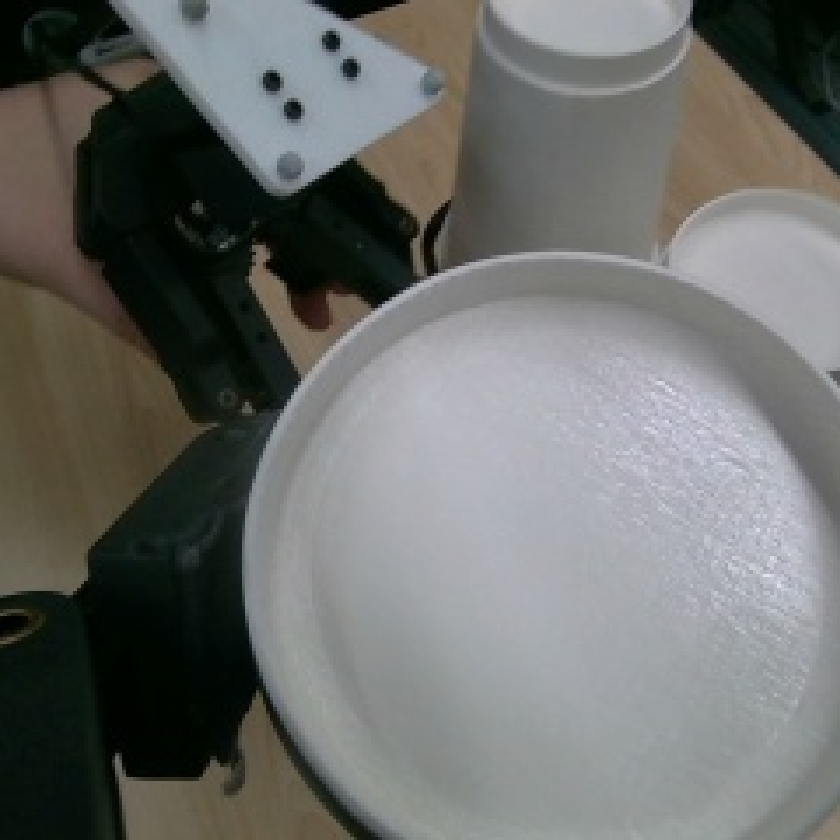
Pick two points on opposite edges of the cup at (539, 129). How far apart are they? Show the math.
Real span ≈ 6.6 cm
Endpoints: (462, 119), (670, 146)
Span in pixels = √((670 - 462)² + (146 - 119)²) = 210 px
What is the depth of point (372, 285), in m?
0.24
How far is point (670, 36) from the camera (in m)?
0.21
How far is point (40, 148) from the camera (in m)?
0.23
